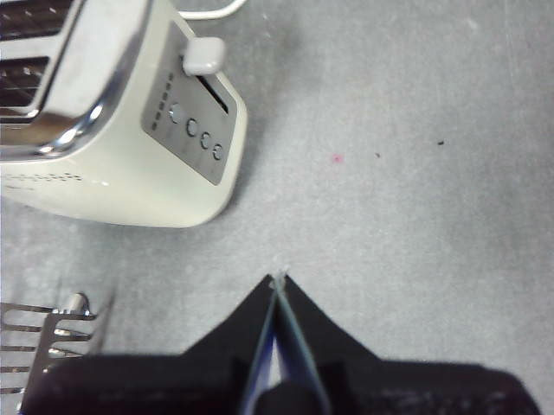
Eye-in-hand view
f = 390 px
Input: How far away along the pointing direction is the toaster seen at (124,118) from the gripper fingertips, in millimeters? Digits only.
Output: 118
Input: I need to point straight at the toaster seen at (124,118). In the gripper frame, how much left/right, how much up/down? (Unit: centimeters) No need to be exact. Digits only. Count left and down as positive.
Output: [9, -4]
